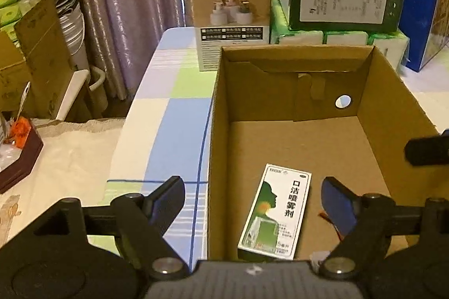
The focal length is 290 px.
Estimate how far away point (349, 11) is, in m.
0.454
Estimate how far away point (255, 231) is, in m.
0.276
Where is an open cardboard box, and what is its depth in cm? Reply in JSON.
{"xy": [392, 100], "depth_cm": 33.5}
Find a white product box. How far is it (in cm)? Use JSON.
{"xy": [230, 10], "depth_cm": 47.6}
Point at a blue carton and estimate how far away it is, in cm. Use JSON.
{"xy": [433, 10], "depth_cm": 46.7}
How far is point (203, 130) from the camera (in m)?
0.434
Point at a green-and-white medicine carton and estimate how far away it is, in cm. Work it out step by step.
Location: (276, 213)
Edge pixels: (251, 207), (303, 218)
Size in the image = √((303 − 251)² + (218 − 207)²) = 53 px
Actual size ≈ 5.6 cm
Depth = focal length × actual size / size in the image = 290 × 5.6 / 53 = 30.6 cm
